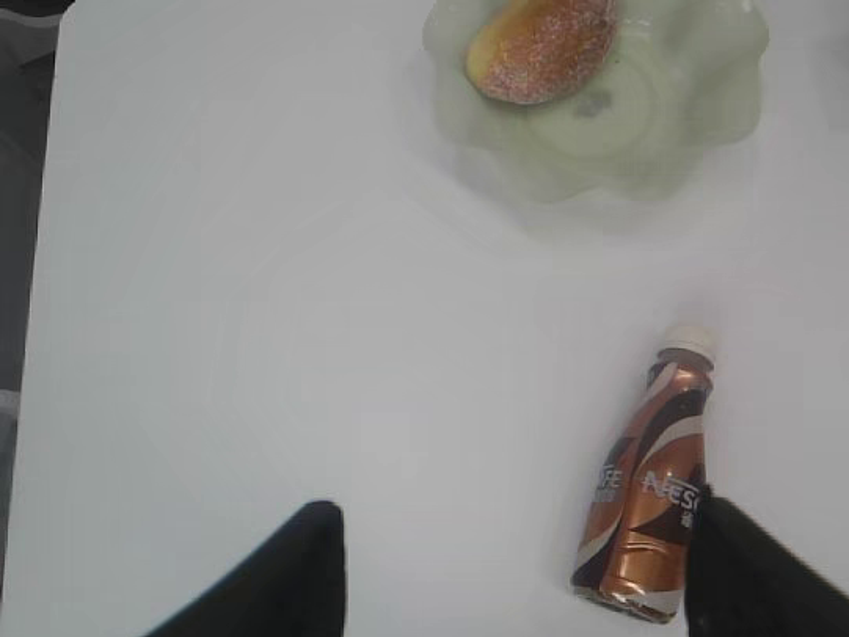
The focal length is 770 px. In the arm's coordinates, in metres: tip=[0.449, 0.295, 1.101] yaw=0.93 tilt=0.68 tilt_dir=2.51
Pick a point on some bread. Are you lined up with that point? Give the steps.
Bread: at (542, 47)
Spot straight below the gripper: (512, 590)
Gap right in the image ≈ 0.016 m
Gap up in the image ≈ 0.326 m
Image right, in the arm's axes = (cos(yaw), sin(yaw)) = (cos(0.93), sin(0.93)) = (0.598, 0.802)
Image up, in the arm's axes = (-sin(yaw), cos(yaw)) = (-0.802, 0.598)
Move = gap right · image right + gap up · image up = 0.016 · (0.598, 0.802) + 0.326 · (-0.802, 0.598) = (-0.252, 0.208) m
Goal = tip + move = (0.449, 0.295) + (-0.252, 0.208) = (0.197, 0.503) m
Length of the move = √((-0.252)² + 0.208²) = 0.327 m
Lined up (within 0.02 m)? 0.327 ≥ 0.02, so no
